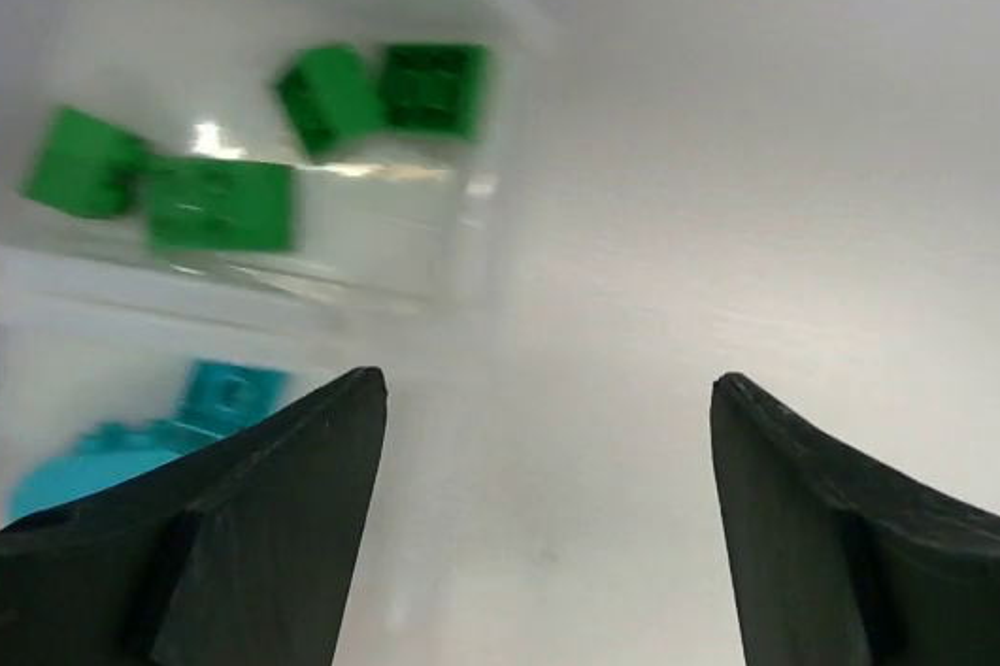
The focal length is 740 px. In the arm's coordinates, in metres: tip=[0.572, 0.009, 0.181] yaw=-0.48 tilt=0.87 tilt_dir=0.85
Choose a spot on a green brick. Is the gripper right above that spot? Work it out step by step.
Green brick: pixel (89, 163)
Going straight down, the gripper lands at: (452, 329)
Gap right in the image ≈ -0.117 m
Gap up in the image ≈ 0.055 m
Image right, in the arm's axes = (cos(yaw), sin(yaw)) = (cos(-0.48), sin(-0.48)) = (0.887, -0.462)
Image up, in the arm's axes = (-sin(yaw), cos(yaw)) = (0.462, 0.887)
Move = gap right × image right + gap up × image up = -0.117 × (0.887, -0.462) + 0.055 × (0.462, 0.887) = (-0.078, 0.103) m
Target = tip + move = (0.572, 0.009) + (-0.078, 0.103) = (0.494, 0.112) m
Distance to move = √((-0.078)² + 0.103²) = 0.129 m
Lined up (within 0.02 m)? 0.129 ≥ 0.02, so no
